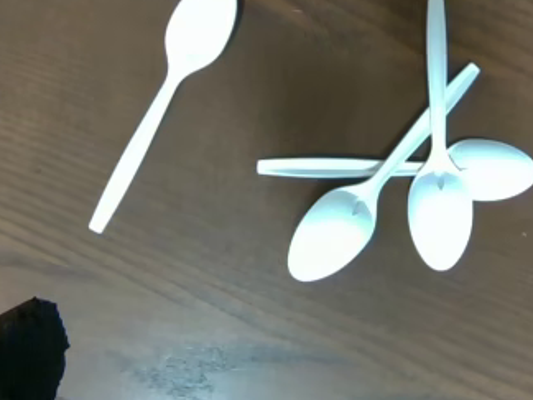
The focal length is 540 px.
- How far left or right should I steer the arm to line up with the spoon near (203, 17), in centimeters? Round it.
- 6 centimeters to the left
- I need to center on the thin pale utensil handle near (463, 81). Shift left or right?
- Right
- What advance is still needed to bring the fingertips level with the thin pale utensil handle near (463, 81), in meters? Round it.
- About 0.24 meters
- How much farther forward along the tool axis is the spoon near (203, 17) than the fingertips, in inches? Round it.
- About 10 inches
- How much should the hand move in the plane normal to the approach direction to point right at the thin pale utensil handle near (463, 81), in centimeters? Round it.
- 10 centimeters to the right, 4 centimeters down
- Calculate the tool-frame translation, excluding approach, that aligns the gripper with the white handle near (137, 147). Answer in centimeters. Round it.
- 10 centimeters to the left, 7 centimeters down
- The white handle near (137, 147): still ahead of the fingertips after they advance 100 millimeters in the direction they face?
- Yes
